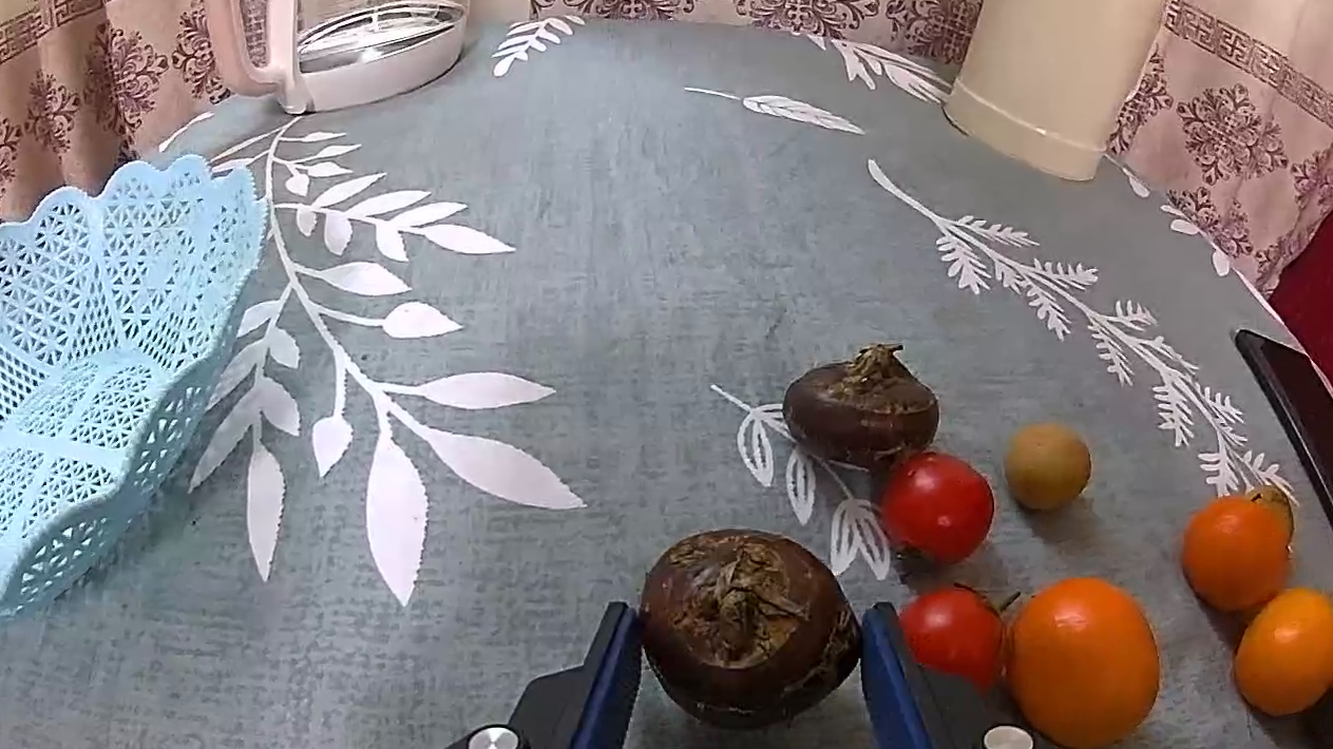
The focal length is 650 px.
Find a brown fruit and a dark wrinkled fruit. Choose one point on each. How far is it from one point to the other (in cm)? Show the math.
Brown fruit: pixel (1048, 460), depth: about 17.3 cm
Dark wrinkled fruit: pixel (749, 632), depth: about 10.9 cm
Difference in the image plane: about 9.1 cm
Depth difference = 17.3 - 10.9 = 6.4 cm
Total distance = sqrt(difference in the image plane^2 + depth difference^2) = sqrt(9.1^2 + 6.4^2) = 11.1 cm
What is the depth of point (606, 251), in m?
0.23
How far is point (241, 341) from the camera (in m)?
0.18
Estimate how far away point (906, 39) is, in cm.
53.6
